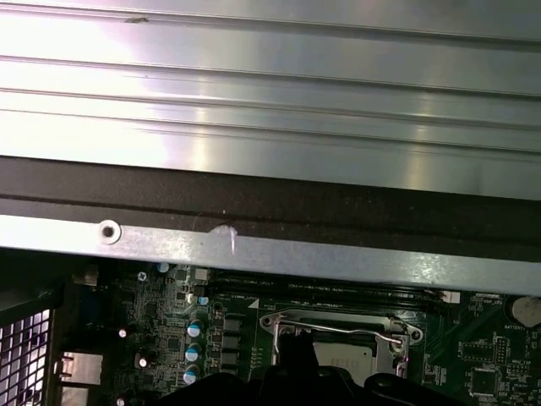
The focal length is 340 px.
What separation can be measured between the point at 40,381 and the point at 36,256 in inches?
3.42

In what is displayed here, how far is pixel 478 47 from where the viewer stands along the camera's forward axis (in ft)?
0.773

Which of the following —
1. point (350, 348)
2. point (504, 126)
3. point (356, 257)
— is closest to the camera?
point (356, 257)

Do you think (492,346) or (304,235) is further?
(492,346)

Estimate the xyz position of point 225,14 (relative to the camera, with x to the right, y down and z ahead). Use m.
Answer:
(-0.032, -0.141, 0.243)

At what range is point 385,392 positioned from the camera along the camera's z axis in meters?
0.099

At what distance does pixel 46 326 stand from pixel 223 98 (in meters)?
0.178

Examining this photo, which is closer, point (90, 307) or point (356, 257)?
point (356, 257)

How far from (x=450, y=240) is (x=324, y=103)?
0.192 metres

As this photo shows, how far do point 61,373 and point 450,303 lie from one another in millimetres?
225

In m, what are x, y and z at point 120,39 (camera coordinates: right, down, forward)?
(-0.109, -0.124, 0.244)

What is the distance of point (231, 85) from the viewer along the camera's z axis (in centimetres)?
24.2

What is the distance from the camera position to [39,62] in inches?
9.67

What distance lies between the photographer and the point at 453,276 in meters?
0.065

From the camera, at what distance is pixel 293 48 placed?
0.242m

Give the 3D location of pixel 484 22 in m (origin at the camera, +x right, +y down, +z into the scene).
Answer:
(0.153, -0.132, 0.235)

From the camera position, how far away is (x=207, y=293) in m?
0.202

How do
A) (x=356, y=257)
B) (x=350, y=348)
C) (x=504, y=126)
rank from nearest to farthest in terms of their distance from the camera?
(x=356, y=257), (x=350, y=348), (x=504, y=126)

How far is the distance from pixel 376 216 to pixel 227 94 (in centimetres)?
20.3

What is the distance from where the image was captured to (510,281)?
65 millimetres

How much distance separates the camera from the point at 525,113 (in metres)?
0.232

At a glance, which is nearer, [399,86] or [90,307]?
[90,307]

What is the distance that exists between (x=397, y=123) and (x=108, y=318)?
23.5cm
